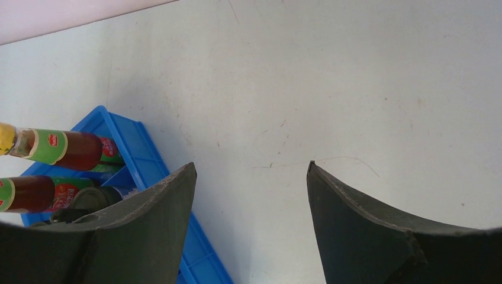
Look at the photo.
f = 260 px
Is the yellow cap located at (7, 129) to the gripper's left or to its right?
left
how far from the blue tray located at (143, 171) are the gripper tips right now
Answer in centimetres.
24.3 centimetres
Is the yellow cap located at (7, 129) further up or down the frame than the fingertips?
up
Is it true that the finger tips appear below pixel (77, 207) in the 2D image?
no
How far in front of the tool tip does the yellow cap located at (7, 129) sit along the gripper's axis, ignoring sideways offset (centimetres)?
8.8 centimetres
